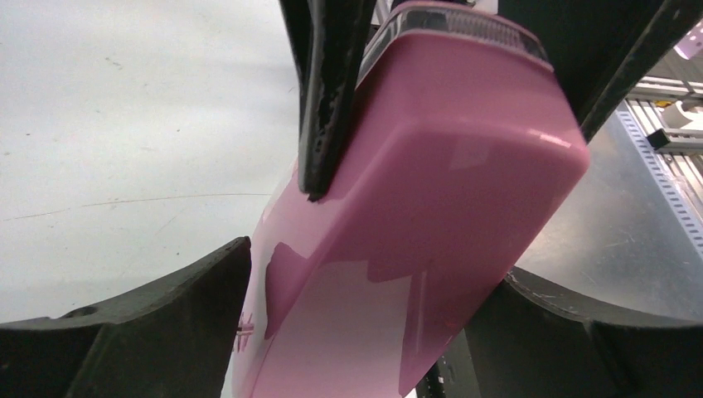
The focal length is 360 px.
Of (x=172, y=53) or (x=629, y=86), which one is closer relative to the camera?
(x=629, y=86)

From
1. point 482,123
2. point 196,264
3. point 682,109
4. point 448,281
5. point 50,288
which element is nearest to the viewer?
point 482,123

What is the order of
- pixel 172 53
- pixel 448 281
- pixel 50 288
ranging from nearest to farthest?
pixel 448 281 < pixel 50 288 < pixel 172 53

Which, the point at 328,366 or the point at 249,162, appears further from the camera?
the point at 249,162

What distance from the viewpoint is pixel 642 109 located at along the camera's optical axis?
26.35 inches

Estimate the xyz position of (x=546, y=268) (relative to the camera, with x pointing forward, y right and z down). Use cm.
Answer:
(43.2, 23.5, 8.4)

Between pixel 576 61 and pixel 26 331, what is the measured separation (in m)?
0.106

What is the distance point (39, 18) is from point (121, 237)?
11.14 inches

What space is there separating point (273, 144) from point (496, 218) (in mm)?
360

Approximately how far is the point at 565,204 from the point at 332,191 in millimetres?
510

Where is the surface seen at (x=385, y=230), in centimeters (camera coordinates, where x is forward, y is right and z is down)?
(7.5, 0.7, 0.7)

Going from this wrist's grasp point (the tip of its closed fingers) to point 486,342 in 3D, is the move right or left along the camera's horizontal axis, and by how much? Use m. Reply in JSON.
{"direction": "right", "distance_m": 0.042}

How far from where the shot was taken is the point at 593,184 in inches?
20.70

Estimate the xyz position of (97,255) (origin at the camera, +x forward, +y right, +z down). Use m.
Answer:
(0.306, -0.222, 0.049)

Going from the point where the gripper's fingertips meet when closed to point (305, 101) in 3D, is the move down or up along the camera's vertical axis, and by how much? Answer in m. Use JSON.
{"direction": "up", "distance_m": 0.039}

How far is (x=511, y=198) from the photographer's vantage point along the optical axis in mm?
69

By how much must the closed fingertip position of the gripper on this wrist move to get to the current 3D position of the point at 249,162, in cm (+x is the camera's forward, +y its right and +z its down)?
(23.8, -11.2, -6.0)

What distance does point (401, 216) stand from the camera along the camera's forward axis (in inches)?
2.86

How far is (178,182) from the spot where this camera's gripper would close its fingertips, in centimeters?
27.2

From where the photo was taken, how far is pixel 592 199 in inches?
20.13

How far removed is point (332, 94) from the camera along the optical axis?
2.67 inches

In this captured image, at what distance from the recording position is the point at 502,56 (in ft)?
0.229

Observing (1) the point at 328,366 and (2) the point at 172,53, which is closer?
(1) the point at 328,366

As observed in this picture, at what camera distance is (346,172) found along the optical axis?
0.075 meters

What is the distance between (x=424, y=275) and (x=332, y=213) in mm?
27

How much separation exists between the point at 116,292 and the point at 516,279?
32.1 cm

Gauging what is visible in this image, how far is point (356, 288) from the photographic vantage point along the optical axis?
9.0cm
